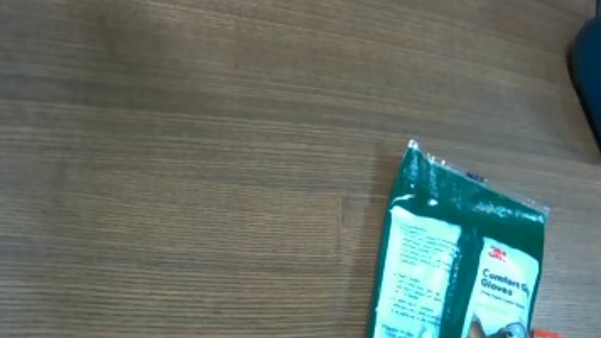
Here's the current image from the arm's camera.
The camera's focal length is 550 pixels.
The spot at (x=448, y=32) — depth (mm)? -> approx. 421 millimeters
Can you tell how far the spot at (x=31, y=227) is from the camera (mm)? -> approx. 280 millimeters
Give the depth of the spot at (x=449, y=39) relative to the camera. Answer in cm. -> approx. 41.9 centimeters
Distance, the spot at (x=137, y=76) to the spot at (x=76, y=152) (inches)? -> approx. 2.2 inches
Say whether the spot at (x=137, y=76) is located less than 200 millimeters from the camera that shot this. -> no
